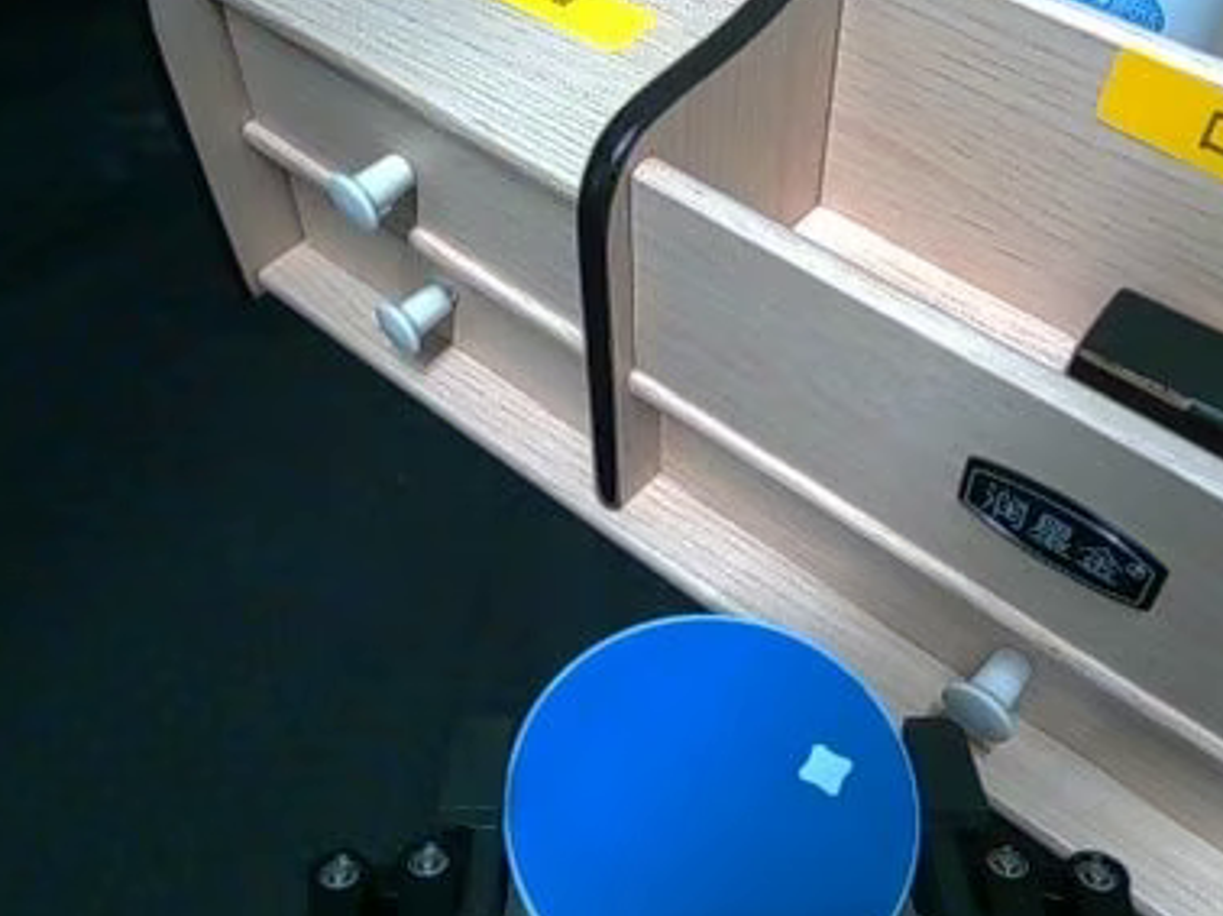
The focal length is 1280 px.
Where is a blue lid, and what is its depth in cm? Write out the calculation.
Position in the image: (710, 784)
Edge pixels: (509, 817), (917, 817)
Size in the image = 917 − 509 = 408 px
Real size ≈ 4.7 cm
Depth = focal length × real size ÷ size in the image = 1280 × 4.7 ÷ 408 = 14.7 cm
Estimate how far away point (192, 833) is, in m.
0.21
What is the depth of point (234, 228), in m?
0.28
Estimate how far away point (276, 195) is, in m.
0.29
